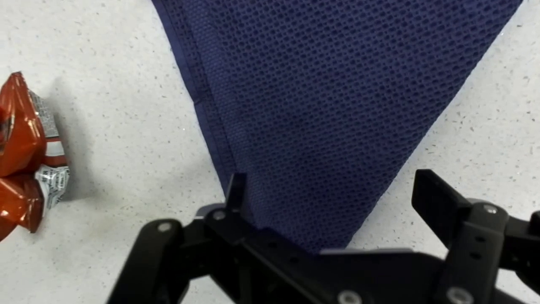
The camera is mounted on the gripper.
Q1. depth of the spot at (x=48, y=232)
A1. About 0.318 m

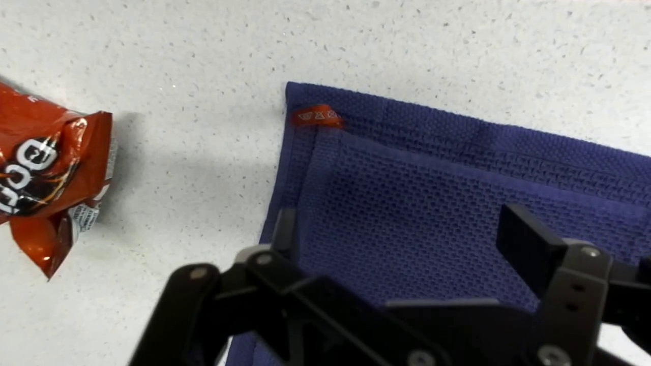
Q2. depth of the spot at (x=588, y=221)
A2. About 0.246 m

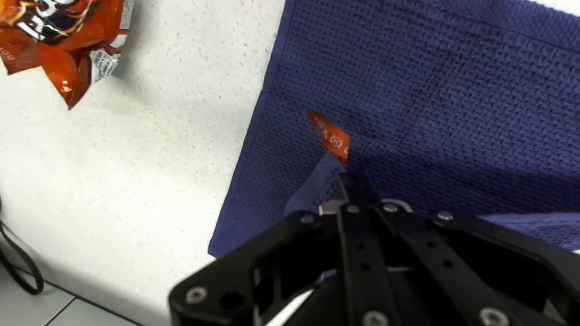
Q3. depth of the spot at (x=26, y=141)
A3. About 0.421 m

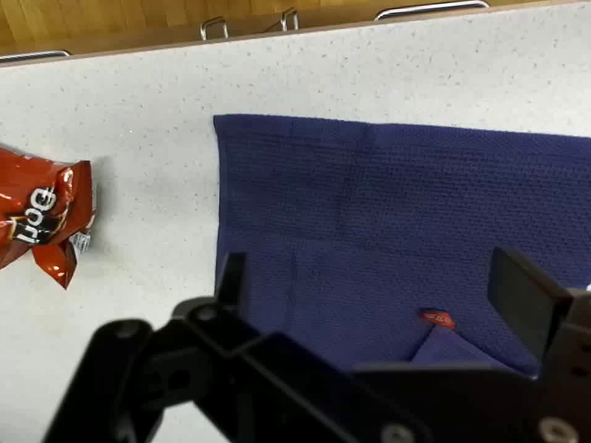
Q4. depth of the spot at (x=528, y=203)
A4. About 0.372 m

